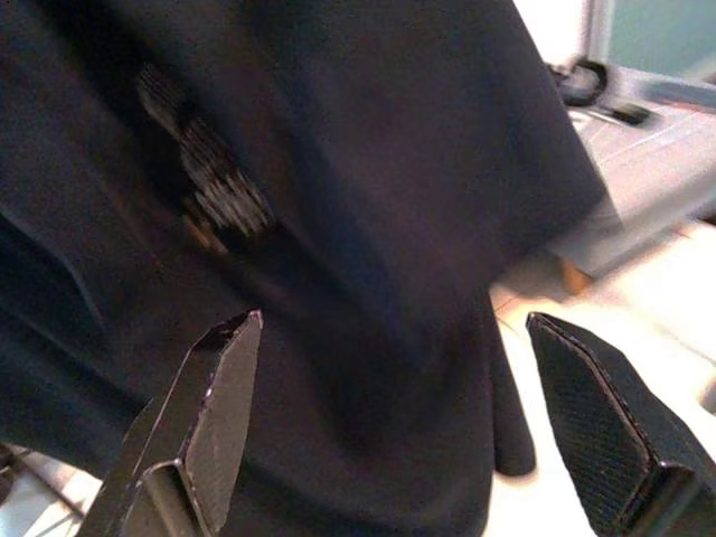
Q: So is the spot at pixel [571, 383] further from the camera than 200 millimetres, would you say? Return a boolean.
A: False
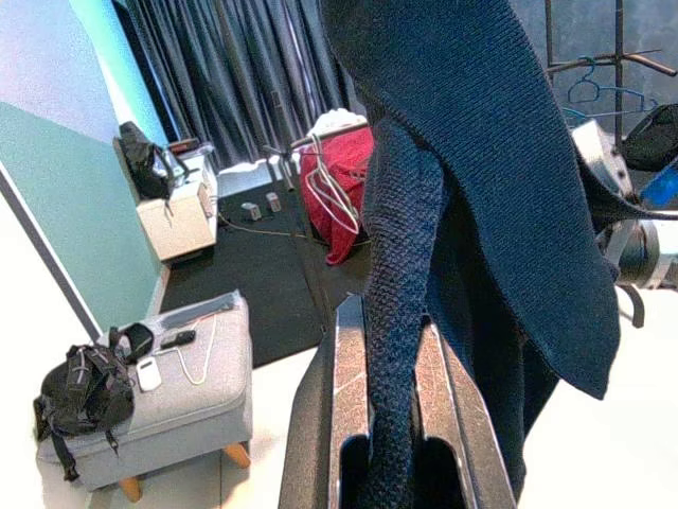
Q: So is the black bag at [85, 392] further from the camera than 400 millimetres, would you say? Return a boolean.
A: True
